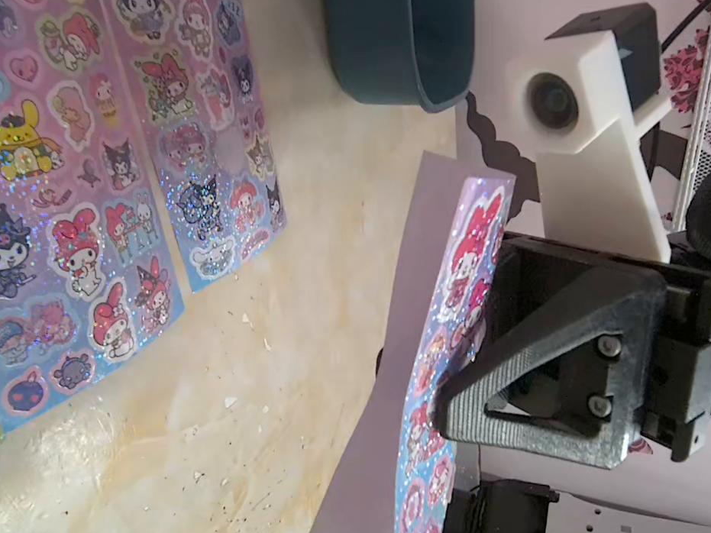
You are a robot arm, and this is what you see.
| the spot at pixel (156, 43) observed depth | 22.1 centimeters |
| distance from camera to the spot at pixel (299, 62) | 32.5 centimeters |
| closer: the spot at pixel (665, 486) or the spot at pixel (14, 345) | the spot at pixel (14, 345) |
